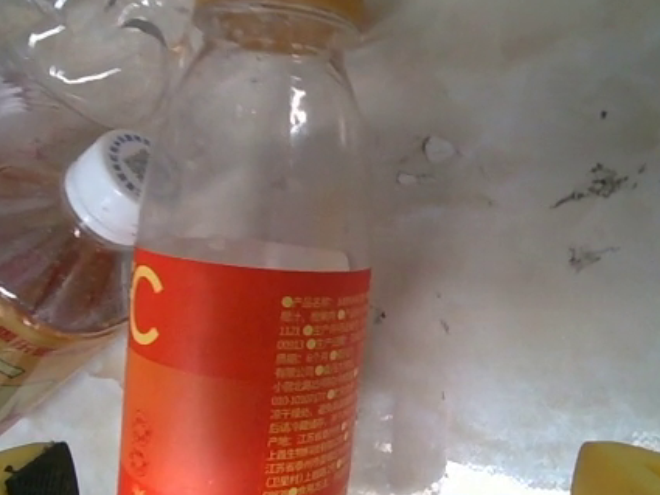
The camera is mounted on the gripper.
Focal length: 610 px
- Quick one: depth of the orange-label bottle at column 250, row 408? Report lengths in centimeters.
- Approximately 12.6 cm.
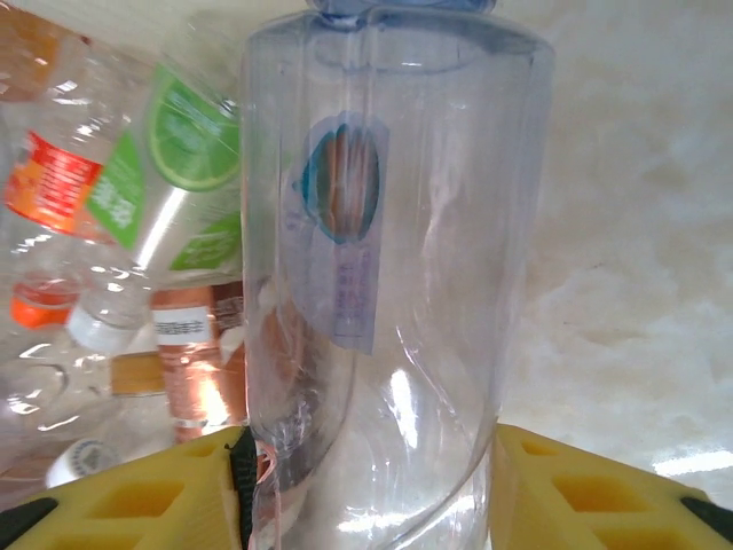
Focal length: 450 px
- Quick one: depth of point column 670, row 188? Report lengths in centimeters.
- Approximately 16.8 cm.
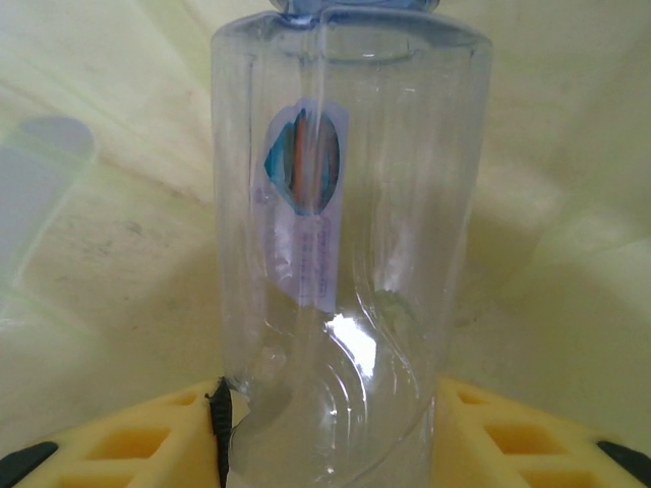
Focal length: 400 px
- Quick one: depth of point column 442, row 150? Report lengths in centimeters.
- Approximately 14.8 cm.
